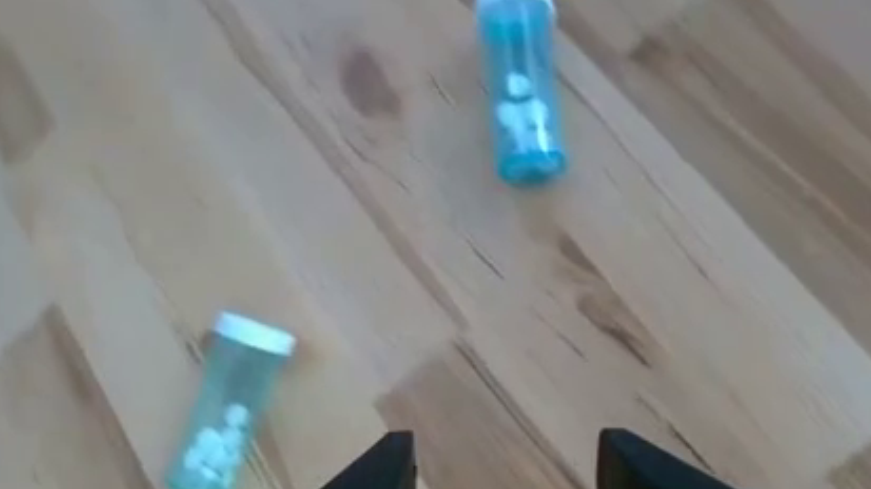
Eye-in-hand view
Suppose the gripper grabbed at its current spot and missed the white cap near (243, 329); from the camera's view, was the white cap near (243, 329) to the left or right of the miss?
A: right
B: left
B
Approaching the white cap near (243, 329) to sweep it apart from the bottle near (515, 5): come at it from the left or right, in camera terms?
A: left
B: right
B
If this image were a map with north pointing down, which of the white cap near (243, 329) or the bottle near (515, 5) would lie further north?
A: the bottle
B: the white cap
B
